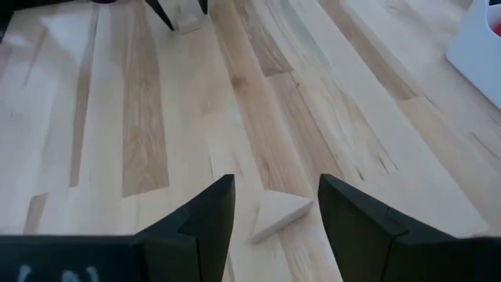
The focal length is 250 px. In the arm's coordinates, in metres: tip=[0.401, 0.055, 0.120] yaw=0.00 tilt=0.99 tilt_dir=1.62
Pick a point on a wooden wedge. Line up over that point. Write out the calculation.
Wooden wedge: at (281, 215)
Where the gripper would land: (280, 254)
Offset right in the image ≈ 0.002 m
Offset up in the image ≈ 0.022 m
Image right, in the arm's axes = (cos(yaw), sin(yaw)) = (cos(0.00), sin(0.00)) = (1.000, 0.000)
Image up, in the arm's axes = (-sin(yaw), cos(yaw)) = (0.000, 1.000)
Move = offset right × image right + offset up × image up = 0.002 × (1.000, 0.000) + 0.022 × (0.000, 1.000) = (0.002, 0.022) m
Goal = tip + move = (0.401, 0.055) + (0.002, 0.022) = (0.403, 0.077) m
Length of the move = √(0.002² + 0.022²) = 0.022 m
Lined up before the move (within 0.02 m)? 0.022 ≥ 0.02, so no
